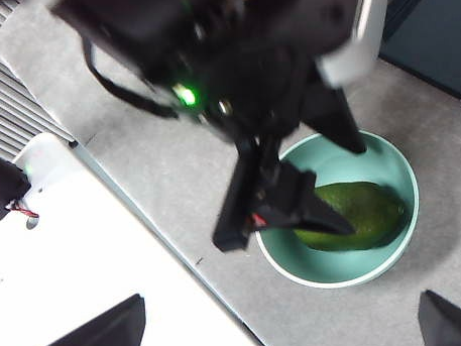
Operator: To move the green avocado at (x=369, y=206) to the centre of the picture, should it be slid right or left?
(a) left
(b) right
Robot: (a) left
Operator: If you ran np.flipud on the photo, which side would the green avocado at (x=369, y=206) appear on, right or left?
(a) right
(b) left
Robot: (a) right
